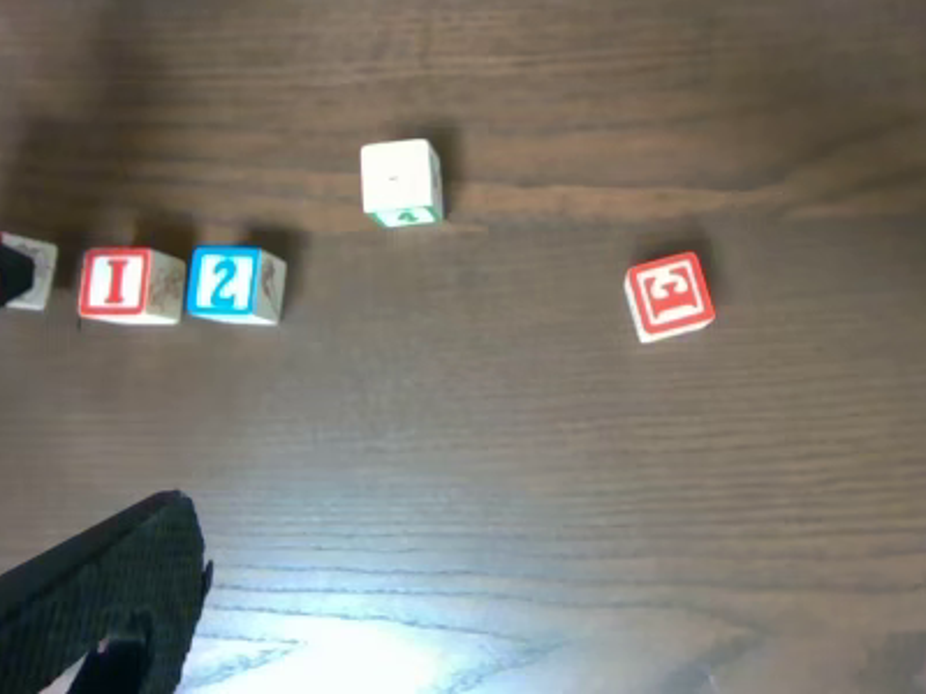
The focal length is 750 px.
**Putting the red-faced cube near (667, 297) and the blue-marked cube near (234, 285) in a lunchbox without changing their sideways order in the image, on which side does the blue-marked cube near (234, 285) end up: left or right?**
left

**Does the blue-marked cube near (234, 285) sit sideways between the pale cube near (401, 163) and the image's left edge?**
yes

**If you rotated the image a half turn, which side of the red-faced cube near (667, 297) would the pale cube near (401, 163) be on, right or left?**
right

